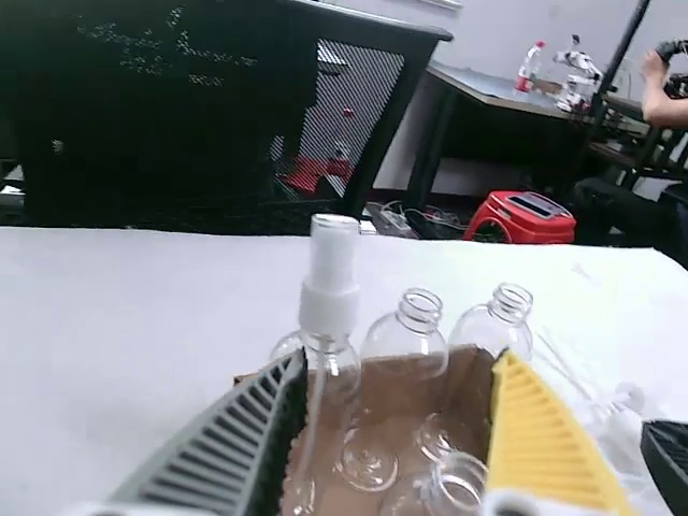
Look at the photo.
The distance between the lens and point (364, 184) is 25 inches.
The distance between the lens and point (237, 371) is 12 inches.
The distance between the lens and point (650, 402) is 14 inches.
